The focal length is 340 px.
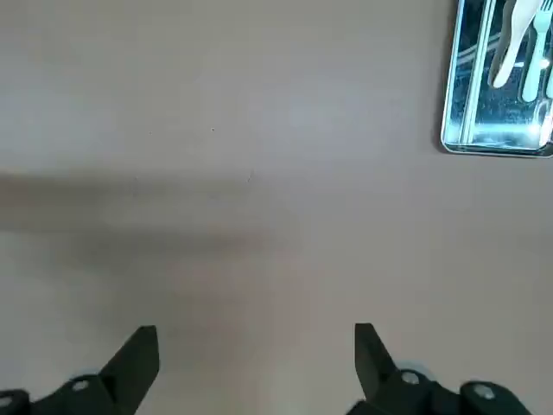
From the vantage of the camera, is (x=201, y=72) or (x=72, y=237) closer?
(x=201, y=72)

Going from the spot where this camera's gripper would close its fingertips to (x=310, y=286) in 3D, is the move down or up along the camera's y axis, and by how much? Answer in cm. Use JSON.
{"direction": "down", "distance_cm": 8.4}

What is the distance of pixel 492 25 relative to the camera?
52.2 centimetres

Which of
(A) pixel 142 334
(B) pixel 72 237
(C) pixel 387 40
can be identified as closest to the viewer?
(A) pixel 142 334

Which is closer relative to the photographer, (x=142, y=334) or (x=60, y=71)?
(x=142, y=334)

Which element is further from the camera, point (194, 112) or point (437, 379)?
point (437, 379)

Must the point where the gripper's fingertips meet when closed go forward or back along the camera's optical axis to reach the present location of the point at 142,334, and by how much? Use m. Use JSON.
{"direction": "back", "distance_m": 0.028}

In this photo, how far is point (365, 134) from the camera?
1.815 feet

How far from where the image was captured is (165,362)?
0.62m

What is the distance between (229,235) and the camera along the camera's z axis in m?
0.58

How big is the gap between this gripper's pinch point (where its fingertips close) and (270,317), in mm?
476

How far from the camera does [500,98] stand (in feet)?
1.77

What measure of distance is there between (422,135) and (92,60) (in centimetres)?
54.8

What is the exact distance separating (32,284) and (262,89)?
529 mm

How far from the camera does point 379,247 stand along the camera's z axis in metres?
0.59

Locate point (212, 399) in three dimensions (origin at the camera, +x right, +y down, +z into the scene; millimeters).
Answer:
(-126, 365, 637)

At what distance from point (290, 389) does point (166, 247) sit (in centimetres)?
35.7

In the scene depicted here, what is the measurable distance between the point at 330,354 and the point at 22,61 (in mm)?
720

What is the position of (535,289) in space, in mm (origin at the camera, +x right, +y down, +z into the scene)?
(470, 146, 605)

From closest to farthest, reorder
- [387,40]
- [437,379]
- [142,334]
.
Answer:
[142,334] < [387,40] < [437,379]

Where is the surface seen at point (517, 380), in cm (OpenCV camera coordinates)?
(45.9, 33.0, 63.8)

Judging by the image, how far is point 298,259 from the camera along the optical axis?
0.59 metres

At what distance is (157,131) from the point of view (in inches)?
21.60

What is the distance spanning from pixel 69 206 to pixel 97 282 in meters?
0.14

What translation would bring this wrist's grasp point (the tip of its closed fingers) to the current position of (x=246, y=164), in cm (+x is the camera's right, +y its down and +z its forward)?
(-4.3, -12.9, 40.4)

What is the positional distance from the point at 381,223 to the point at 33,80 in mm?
618

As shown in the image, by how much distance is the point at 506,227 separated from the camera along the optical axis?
23.00 inches
